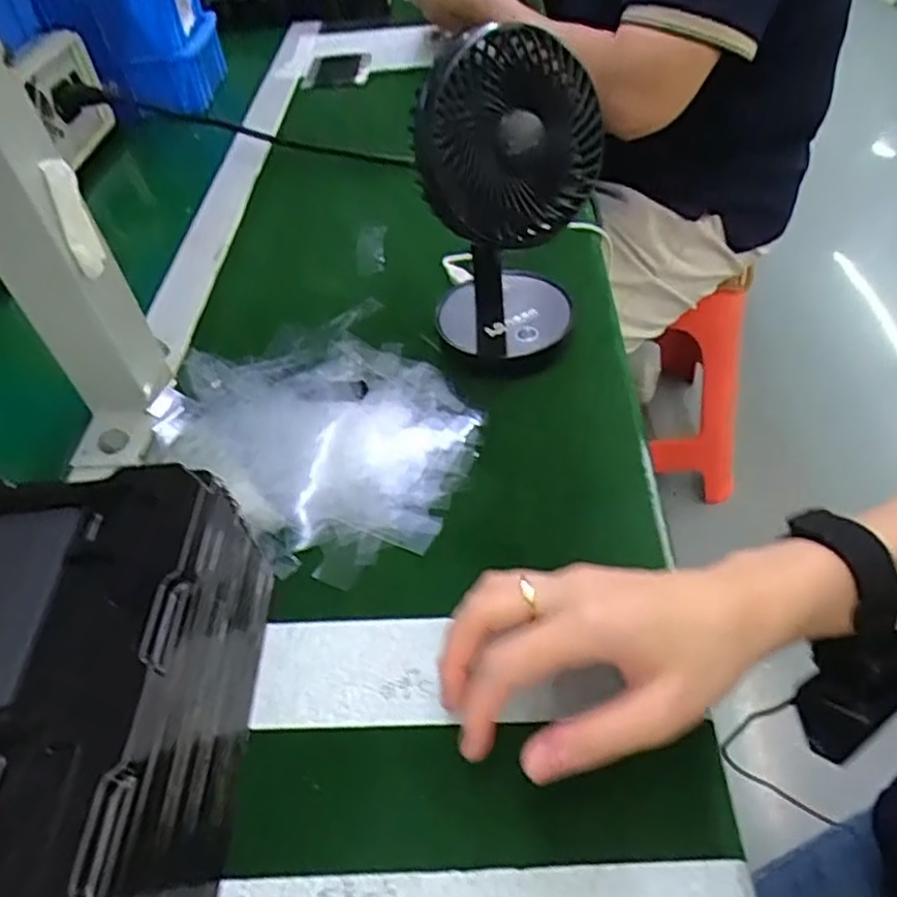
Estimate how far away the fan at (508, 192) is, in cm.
39.9
